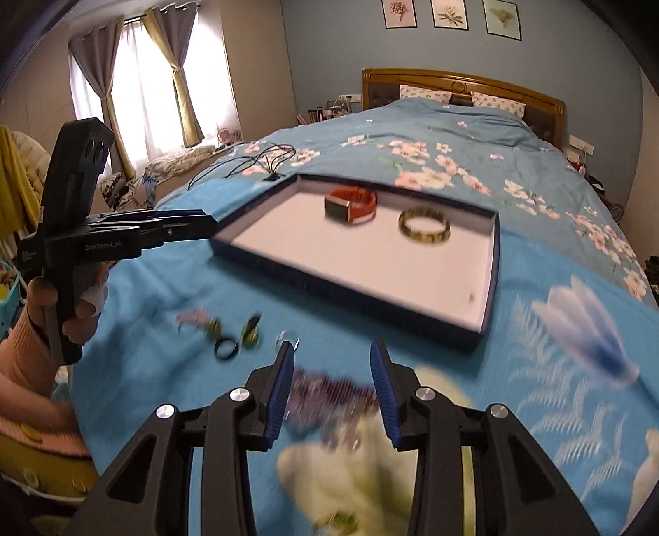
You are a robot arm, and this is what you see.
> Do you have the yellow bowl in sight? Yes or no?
No
